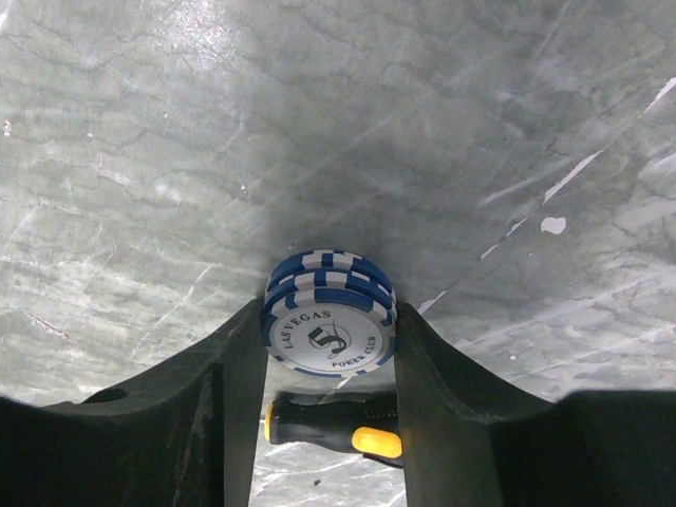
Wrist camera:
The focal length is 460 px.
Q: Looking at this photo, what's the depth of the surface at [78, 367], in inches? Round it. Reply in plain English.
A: Roughly 7 inches.
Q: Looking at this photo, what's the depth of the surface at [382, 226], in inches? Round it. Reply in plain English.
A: Roughly 5 inches.
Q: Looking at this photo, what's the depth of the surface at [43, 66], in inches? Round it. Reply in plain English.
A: Roughly 4 inches.
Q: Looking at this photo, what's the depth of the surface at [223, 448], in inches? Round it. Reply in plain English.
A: Roughly 4 inches.
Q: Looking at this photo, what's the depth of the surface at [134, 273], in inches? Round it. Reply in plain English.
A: Roughly 6 inches.
